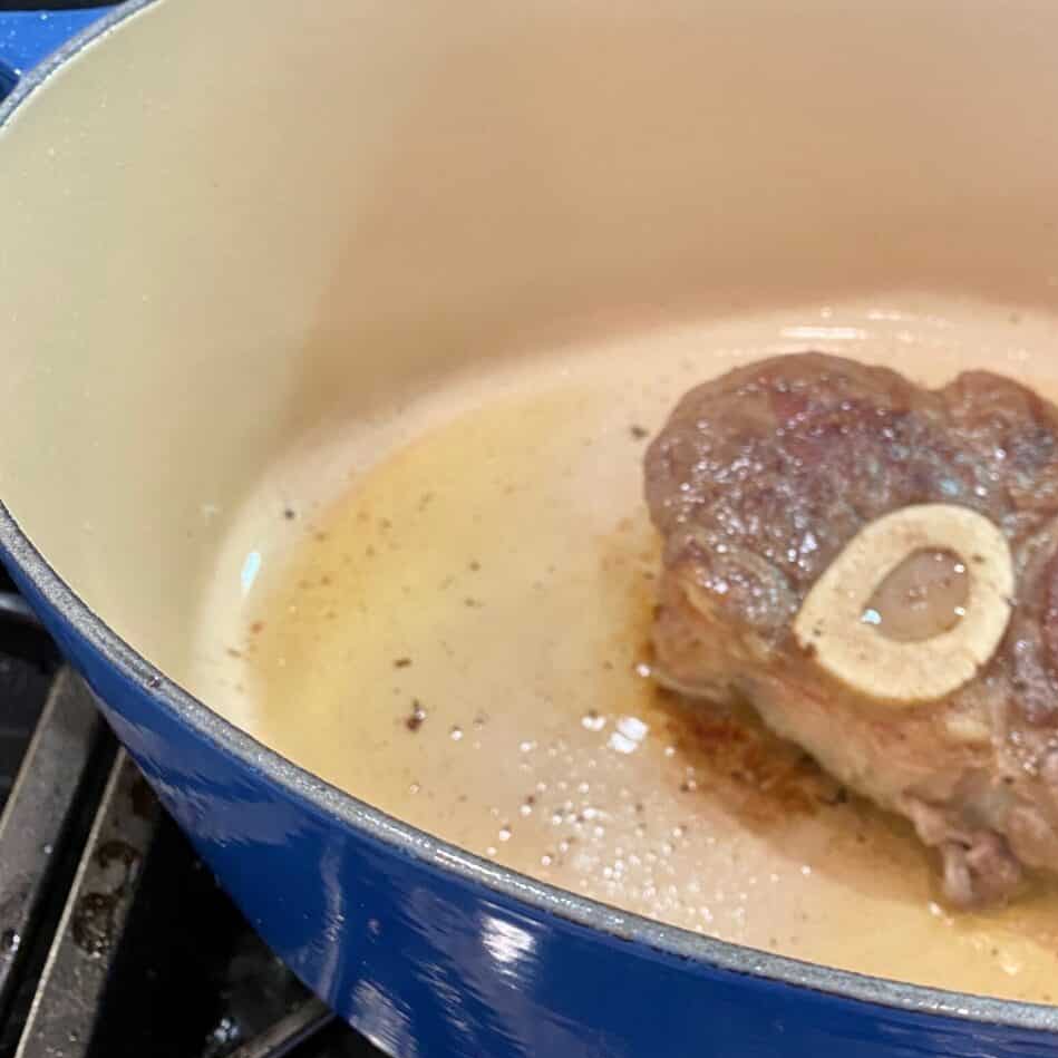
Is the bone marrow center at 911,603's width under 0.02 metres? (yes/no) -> no
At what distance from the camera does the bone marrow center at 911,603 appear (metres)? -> I'd estimate 0.33 metres.
